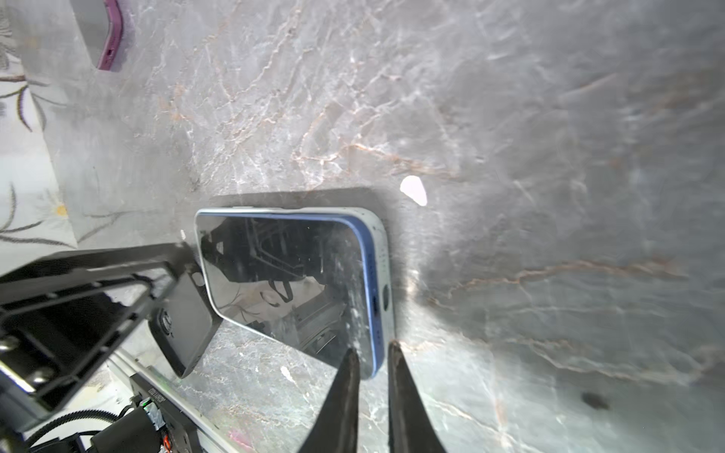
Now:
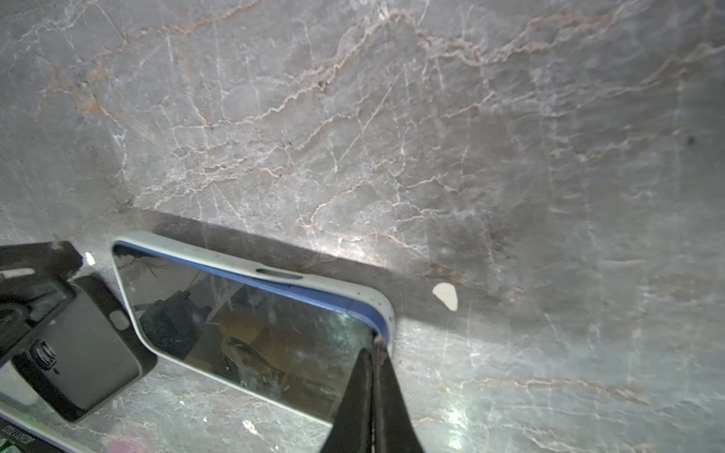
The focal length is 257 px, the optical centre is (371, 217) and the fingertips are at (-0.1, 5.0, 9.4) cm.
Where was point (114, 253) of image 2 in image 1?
[196, 225]
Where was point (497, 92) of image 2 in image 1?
out of view
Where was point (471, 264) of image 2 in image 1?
[428, 147]
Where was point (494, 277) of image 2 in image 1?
[453, 154]
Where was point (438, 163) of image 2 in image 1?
[381, 57]
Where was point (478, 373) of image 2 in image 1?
[462, 275]
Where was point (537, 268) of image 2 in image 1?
[493, 129]
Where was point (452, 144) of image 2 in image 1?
[388, 33]
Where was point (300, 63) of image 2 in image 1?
[276, 22]
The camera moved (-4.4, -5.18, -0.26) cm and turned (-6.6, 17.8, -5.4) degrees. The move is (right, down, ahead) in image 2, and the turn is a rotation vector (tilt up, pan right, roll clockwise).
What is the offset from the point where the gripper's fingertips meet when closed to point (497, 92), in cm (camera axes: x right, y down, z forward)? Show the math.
In image 1: out of view, so can't triangulate
Estimated depth ≈ 8.2 cm
Right of the camera ≈ 4.0 cm
Down from the camera ≈ -3.7 cm
Offset = (right, down, depth) − fingertips = (4.0, -3.7, 8.2) − (-0.1, 5.0, 9.4) = (4.1, -8.7, -1.2) cm
If I closed now, would that point be between the fingertips? no
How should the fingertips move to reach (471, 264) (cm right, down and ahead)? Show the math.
In image 1: (428, 147)
Lens distortion: small
Corrected for the turn = (428, 147) rotated by (6.6, -17.8, 5.4) degrees = (356, 118)
Parallax in y = 118 − 264 = -146 px
Pixels from centre = 118 − 217 = -99 px
Depth = (focal length × move down − pixels from centre × move ahead) ÷ parallax = (257 × (-5.18) − (-99) × (-0.26)) ÷ (-146) = (-1331.26 − 25.74) ÷ (-146) = -1357 ÷ (-146) = 9.3 cm
Right of the camera = (x − centre x) × depth ÷ focal length = (471 − 371) × 9.3 ÷ 257 = 3.6 cm
Down from the camera = (y − centre y) × depth ÷ focal length = (264 − 217) × 9.3 ÷ 257 = 1.7 cm
Offset = (right, down, depth) − fingertips = (3.6, 1.7, 9.3) − (-0.1, 5.0, 9.4) = (3.7, -3.3, -0.1) cm
If I closed now, would that point be between the fingertips? no
